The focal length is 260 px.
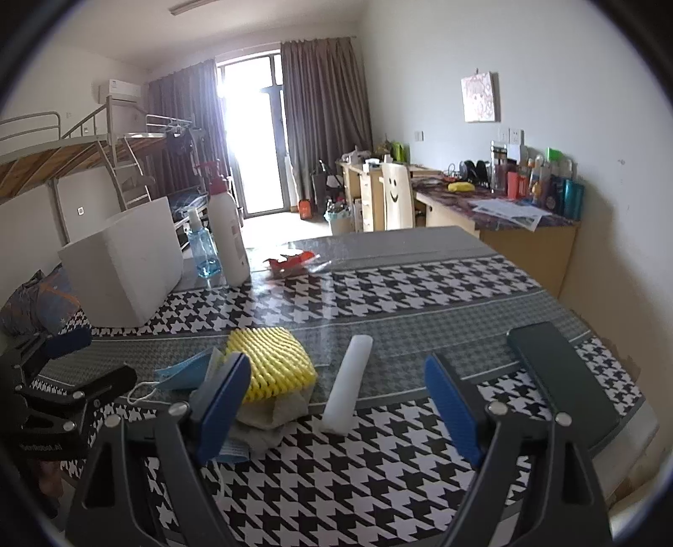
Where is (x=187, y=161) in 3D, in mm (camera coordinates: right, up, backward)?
(-2247, 1890, -3076)

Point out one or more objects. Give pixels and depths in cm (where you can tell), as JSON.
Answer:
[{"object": "white foam box", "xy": [122, 263], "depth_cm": 27.0}, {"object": "dark phone", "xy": [555, 370]}, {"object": "yellow foam net sleeve", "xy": [269, 362]}, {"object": "grey cloth", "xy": [274, 415], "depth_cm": 16.6}, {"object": "blue face mask", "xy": [185, 373], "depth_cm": 19.4}, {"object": "white foam stick", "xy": [349, 385], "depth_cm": 20.0}]

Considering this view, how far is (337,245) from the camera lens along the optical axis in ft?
1.630

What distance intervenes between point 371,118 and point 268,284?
366.4cm

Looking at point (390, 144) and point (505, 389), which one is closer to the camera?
point (505, 389)

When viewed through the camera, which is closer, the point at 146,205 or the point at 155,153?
the point at 146,205

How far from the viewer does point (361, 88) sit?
115.04 inches

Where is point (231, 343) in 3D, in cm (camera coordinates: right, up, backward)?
(-9.9, -5.3, -22.5)

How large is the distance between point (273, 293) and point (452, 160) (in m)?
1.703

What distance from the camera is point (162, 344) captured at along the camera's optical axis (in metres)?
0.279

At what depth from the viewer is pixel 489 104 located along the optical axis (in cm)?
93.2

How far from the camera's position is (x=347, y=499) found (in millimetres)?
129

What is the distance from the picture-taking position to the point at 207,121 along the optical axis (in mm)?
2844

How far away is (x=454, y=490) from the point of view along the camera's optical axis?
0.121 metres

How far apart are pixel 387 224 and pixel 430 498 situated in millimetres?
1402

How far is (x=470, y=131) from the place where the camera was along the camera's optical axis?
3.989 ft

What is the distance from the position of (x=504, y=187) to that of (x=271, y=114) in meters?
3.522

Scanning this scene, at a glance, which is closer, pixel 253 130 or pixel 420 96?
pixel 420 96
